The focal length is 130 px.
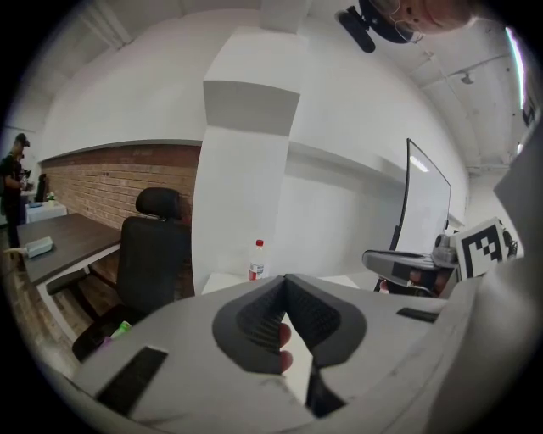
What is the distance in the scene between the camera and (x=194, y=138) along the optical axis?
1.751 feet

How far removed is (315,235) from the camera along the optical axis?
83.7cm

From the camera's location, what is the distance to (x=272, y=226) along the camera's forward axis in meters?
0.589

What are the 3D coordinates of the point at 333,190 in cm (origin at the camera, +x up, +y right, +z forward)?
(16.8, 40.1, 81.2)

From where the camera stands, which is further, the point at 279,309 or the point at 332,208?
the point at 332,208

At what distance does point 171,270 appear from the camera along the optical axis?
52.2 centimetres

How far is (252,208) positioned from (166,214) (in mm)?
535

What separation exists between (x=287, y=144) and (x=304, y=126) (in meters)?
0.156

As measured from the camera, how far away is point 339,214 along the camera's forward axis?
2.770ft

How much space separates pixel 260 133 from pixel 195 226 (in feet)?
1.742

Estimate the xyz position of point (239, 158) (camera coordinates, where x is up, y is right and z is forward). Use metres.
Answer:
(0.250, -0.155, 0.531)

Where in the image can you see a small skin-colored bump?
(284, 339)

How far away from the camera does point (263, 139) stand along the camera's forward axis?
20.88 inches

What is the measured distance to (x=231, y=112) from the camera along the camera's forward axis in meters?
0.445

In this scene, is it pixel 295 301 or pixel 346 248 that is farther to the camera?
pixel 346 248

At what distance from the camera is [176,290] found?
30.78 inches

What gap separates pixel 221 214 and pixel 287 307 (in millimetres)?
530

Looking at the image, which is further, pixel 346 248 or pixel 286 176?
pixel 346 248
